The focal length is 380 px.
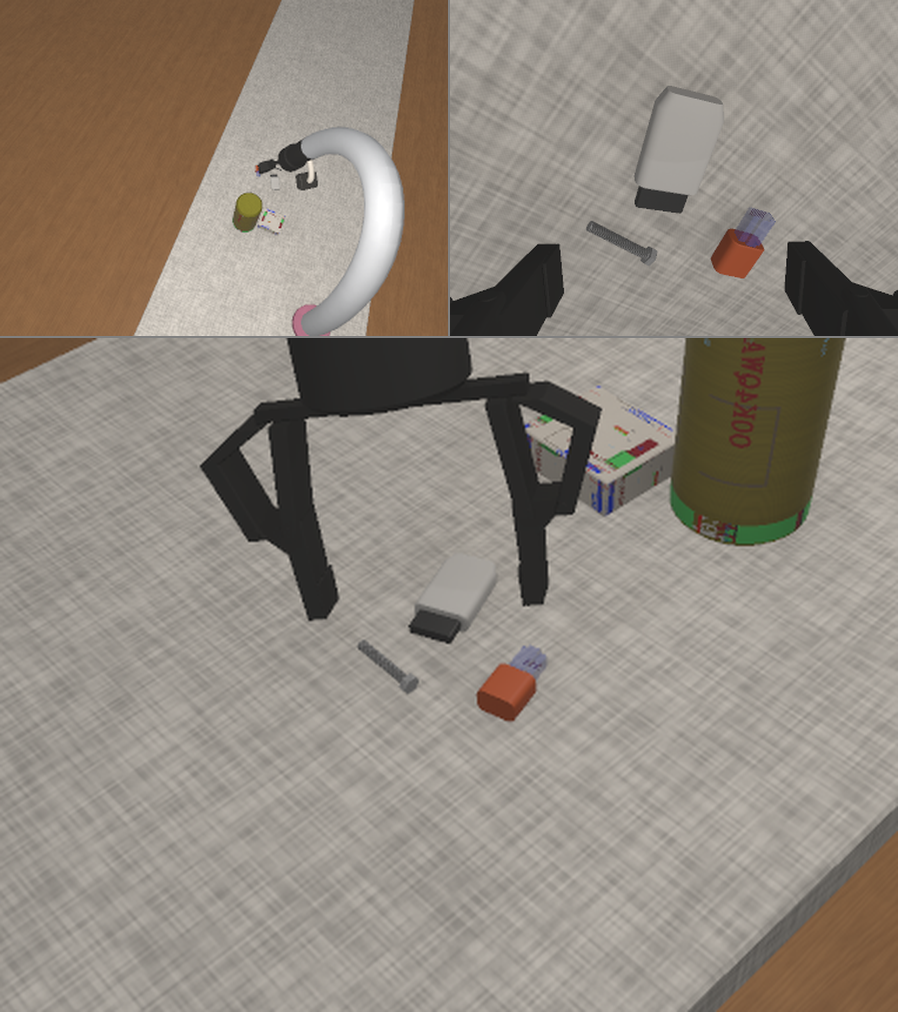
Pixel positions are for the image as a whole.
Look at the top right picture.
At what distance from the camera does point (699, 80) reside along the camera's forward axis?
14.0 centimetres

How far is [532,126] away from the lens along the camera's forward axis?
138mm

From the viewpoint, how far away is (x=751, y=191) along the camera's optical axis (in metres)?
0.17

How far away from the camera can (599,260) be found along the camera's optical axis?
174mm

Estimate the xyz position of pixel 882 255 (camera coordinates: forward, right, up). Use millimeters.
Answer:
(208, 116, -49)

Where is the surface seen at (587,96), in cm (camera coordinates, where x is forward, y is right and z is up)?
(13.6, -3.0, 2.5)

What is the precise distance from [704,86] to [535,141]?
0.07 meters

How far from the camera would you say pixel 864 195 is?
183 millimetres

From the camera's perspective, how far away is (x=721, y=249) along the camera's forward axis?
17.5cm

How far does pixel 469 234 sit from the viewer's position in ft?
0.51

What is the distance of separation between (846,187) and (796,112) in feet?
0.17

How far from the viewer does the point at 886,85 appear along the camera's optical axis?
0.15 m

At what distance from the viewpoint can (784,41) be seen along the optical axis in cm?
13.8

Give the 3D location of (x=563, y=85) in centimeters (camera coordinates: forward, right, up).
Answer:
(13.3, -3.8, 2.8)

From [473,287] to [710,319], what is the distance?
0.12 meters
